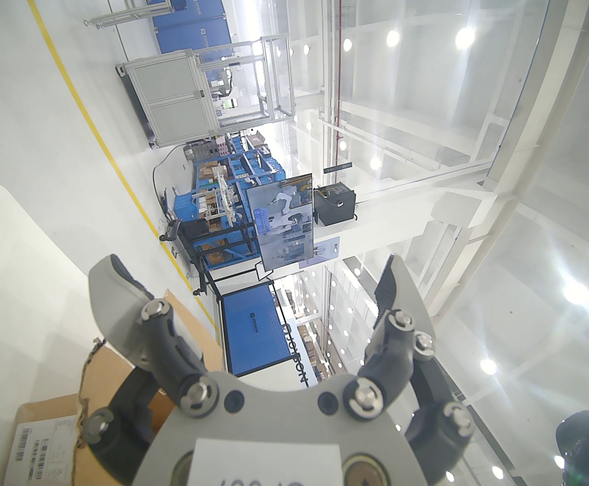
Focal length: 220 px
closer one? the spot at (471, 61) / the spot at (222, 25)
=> Looks like the spot at (471, 61).
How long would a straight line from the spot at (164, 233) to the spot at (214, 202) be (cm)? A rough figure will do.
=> It's about 92 cm.
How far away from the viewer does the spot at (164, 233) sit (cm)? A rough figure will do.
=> The spot at (164, 233) sits about 237 cm away.
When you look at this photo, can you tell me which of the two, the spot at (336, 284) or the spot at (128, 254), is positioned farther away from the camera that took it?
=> The spot at (336, 284), I'd say.
